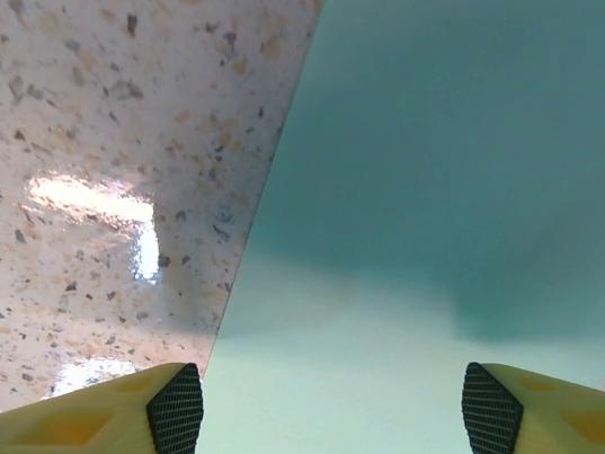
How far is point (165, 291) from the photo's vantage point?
4.08 inches

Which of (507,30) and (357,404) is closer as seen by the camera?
(507,30)

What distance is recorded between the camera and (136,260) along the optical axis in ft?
0.330

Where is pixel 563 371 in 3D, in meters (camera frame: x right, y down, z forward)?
(0.067, 0.037, 0.109)

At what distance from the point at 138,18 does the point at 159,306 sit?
62 millimetres

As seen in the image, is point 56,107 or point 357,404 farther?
point 357,404

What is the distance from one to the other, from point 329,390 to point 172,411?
4.7 cm

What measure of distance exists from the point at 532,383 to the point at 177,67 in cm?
8.6

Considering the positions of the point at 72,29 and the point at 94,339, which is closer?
the point at 72,29

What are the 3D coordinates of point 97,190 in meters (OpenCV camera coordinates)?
(-0.043, -0.008, 0.094)

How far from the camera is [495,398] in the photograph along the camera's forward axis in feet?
0.246

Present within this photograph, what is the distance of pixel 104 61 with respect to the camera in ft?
0.273

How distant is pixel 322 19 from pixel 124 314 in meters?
0.079

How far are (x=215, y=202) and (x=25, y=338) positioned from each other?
6.1 cm

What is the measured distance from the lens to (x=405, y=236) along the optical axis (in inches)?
3.76

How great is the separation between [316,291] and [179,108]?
49 millimetres

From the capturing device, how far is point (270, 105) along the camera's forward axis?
3.36 inches

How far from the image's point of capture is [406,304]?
103 mm

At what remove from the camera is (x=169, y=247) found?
3.89 inches

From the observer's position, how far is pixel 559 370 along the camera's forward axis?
10.9 centimetres

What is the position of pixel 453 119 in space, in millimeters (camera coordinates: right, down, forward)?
(30, -21, 85)
